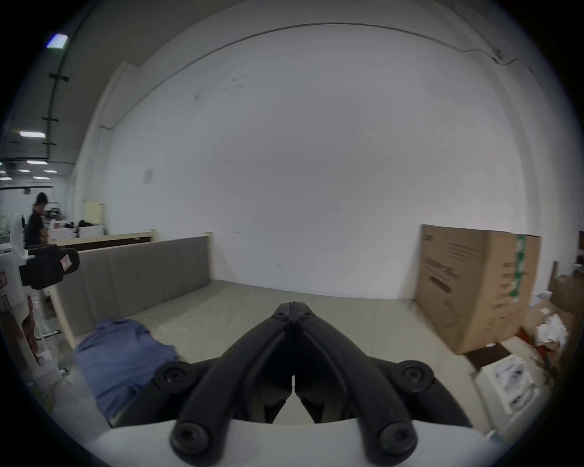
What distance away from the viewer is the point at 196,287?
1.060 metres

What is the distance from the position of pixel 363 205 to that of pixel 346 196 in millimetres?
113

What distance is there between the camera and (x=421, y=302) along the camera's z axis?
31.43 inches

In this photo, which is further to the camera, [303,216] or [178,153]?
[178,153]

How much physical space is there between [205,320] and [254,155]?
3.582ft

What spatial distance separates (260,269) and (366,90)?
1.544 metres

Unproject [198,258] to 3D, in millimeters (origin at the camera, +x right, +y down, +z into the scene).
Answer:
(-681, 178, 1131)

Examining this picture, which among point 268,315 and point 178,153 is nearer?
point 268,315

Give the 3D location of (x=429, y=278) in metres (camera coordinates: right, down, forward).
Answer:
(0.772, 0.253, 0.746)

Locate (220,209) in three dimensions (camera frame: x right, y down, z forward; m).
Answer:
(-0.551, -0.188, 1.253)

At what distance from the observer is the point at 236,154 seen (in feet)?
3.905

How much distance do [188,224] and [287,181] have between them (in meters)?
0.971

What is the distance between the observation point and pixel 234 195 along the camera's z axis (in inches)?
47.79

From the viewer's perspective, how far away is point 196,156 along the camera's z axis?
130.0 centimetres

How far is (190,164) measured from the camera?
132.1 centimetres

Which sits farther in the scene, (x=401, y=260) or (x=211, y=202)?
(x=211, y=202)

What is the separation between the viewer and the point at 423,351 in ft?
1.442

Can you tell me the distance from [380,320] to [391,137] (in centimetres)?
110.3

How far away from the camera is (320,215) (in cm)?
106.1

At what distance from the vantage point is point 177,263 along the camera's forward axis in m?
0.939

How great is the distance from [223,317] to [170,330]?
0.865 feet

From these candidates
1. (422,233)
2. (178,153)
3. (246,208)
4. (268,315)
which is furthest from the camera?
(178,153)

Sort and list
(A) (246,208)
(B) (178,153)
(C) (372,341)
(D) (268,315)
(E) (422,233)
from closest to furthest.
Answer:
(C) (372,341)
(D) (268,315)
(E) (422,233)
(A) (246,208)
(B) (178,153)
